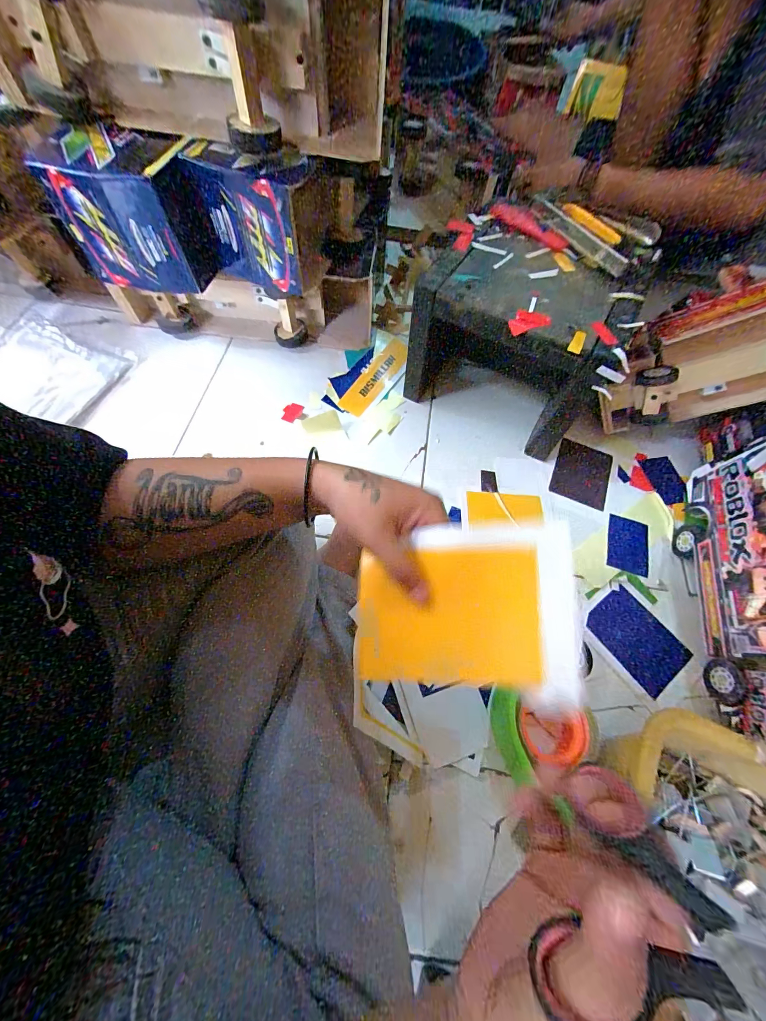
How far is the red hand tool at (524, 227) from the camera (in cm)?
51.0
